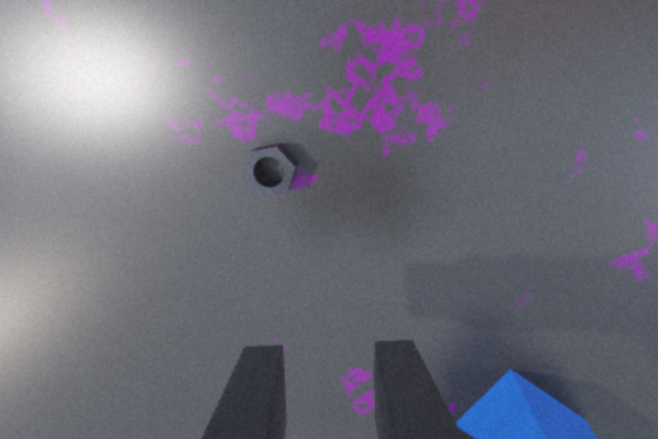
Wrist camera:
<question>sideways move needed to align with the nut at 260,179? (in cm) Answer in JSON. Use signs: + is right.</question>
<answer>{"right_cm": -2.3}</answer>
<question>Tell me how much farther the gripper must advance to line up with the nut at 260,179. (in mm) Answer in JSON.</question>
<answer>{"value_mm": 49}</answer>
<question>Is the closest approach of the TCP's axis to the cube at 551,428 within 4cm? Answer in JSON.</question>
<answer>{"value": false}</answer>
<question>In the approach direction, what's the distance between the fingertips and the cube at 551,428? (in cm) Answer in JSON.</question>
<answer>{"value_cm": 2.7}</answer>
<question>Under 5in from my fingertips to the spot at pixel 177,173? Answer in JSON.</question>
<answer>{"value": true}</answer>
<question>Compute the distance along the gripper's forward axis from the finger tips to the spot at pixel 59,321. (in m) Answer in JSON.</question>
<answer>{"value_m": 0.068}</answer>
